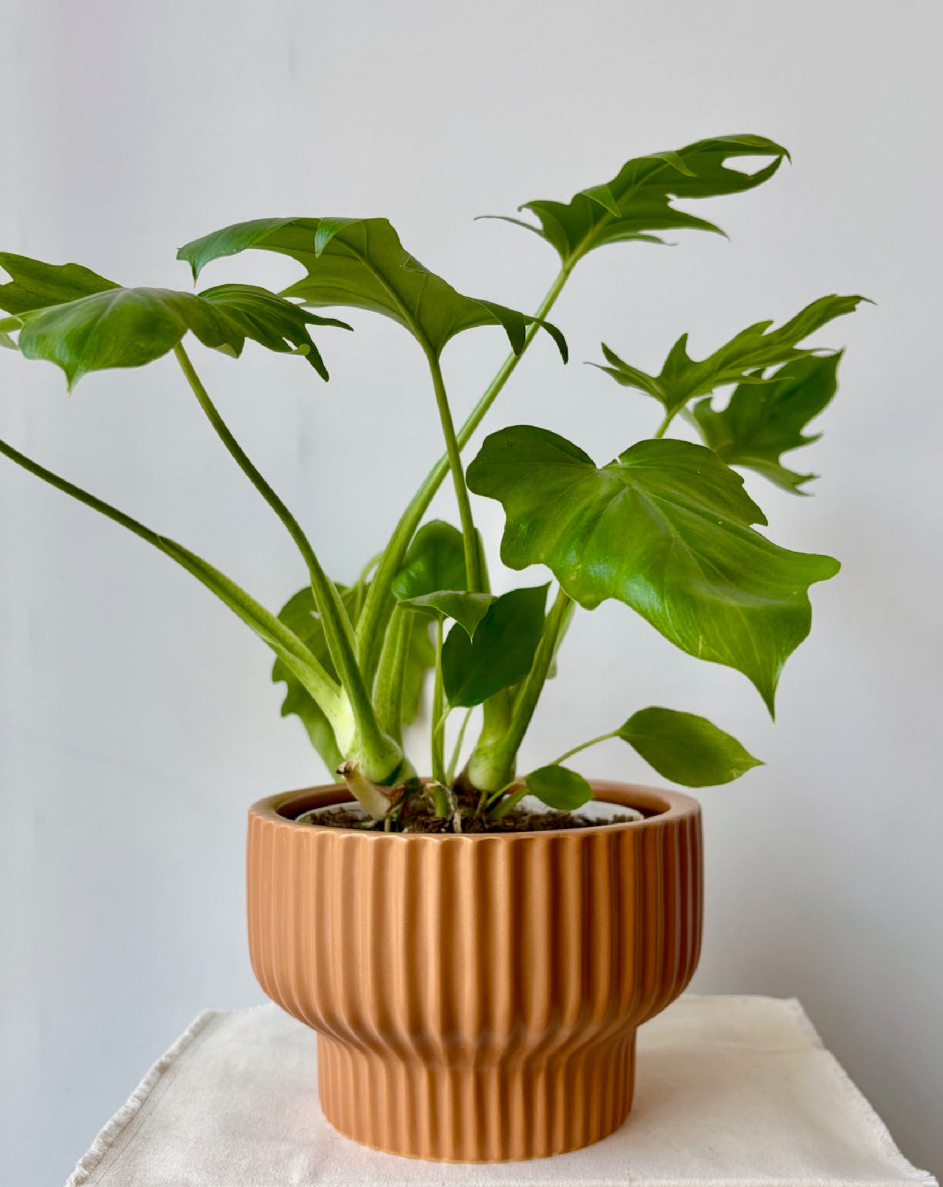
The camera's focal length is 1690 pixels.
Estimate the distance between the camera and the pedestal foot of pot @ 477,1102. (in cm)
Answer: 65.7 centimeters.
How wide do my fingers need to spread to hold the green stem @ 326,602? (in cm)
Answer: 0.8 centimeters.
The pedestal foot of pot @ 477,1102 is bigger or the pot rim @ 602,793 is bigger?
Answer: The pot rim.
Along its longest axis, how long is the green stem @ 326,602? (in cm)
Answer: 18.7 centimeters.
Would you say the ribbed ceramic pot @ 476,967 is wider than 30 centimeters? Write 1 for yes and 0 for no.
Answer: 0
